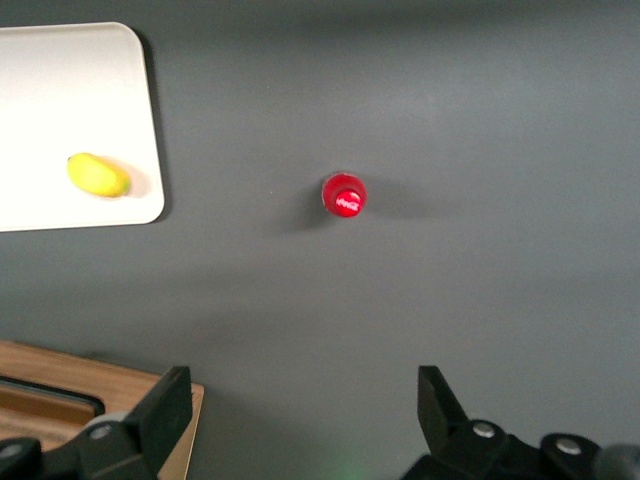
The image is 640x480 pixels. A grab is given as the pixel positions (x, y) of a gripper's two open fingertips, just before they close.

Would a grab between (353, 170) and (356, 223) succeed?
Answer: Yes

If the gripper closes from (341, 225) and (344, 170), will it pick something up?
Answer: Yes

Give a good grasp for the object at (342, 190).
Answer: [[317, 211], [368, 181]]

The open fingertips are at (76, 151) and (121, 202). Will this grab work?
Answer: Yes

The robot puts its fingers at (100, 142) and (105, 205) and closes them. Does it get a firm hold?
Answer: Yes

